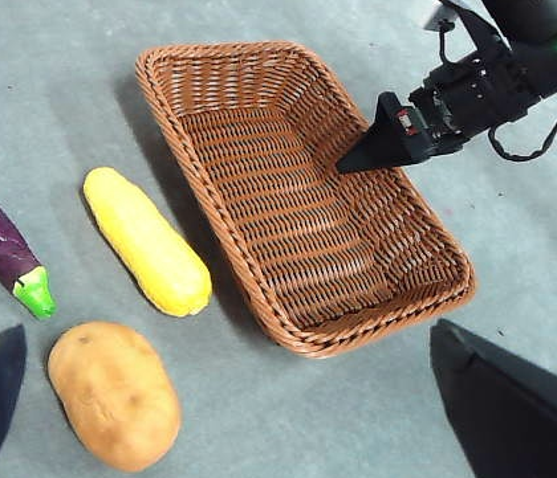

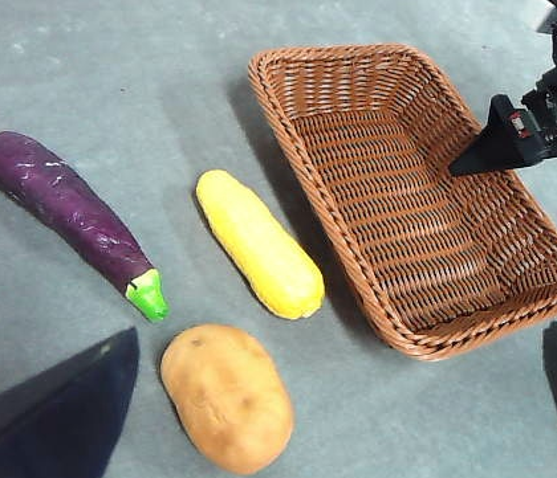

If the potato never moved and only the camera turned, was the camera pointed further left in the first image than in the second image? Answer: no
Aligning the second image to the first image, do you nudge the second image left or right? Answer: left
